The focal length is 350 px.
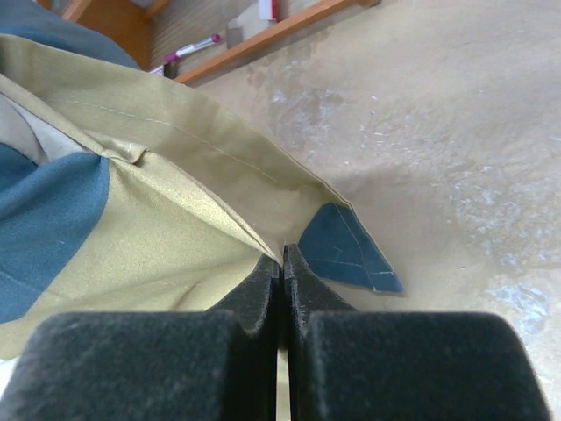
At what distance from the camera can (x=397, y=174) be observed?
26.5 cm

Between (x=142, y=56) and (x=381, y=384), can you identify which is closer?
(x=381, y=384)

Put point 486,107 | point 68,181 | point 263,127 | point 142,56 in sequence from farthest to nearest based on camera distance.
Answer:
1. point 142,56
2. point 263,127
3. point 486,107
4. point 68,181

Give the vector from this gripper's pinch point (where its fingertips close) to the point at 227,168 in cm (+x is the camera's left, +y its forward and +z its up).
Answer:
(2.7, 1.5, 3.8)

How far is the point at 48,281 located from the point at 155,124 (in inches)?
3.12

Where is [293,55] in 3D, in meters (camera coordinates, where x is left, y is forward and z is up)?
(-0.007, 0.362, 0.168)

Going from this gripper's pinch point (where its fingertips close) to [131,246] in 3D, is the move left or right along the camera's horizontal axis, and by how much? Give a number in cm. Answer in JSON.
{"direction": "left", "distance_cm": 6.2}

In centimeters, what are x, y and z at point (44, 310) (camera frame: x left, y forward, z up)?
(10.3, 14.4, -4.1)

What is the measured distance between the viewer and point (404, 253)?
253 millimetres

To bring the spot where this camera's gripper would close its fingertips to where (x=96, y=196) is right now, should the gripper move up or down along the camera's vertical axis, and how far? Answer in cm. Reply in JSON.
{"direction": "up", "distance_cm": 2.3}

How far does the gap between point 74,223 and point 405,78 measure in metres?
0.248

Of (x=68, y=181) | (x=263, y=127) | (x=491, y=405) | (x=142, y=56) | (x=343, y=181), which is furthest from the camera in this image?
(x=142, y=56)

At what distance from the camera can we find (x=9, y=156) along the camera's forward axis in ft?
0.403

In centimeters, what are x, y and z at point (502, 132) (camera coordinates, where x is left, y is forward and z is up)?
(-13.8, 21.7, 5.3)

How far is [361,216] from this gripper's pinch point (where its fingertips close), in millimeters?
148

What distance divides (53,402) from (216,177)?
0.444 feet

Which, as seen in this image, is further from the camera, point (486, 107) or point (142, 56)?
point (142, 56)

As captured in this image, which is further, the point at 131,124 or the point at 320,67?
the point at 320,67

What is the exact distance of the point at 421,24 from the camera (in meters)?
0.264

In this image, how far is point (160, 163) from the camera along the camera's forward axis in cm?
12.9

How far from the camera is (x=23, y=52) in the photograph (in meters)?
0.132

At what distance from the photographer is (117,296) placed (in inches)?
5.88

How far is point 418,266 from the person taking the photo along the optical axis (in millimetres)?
244

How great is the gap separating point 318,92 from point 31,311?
11.11 inches

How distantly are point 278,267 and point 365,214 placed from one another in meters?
0.178

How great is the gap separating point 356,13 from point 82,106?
0.261 meters

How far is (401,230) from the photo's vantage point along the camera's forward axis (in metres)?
0.257
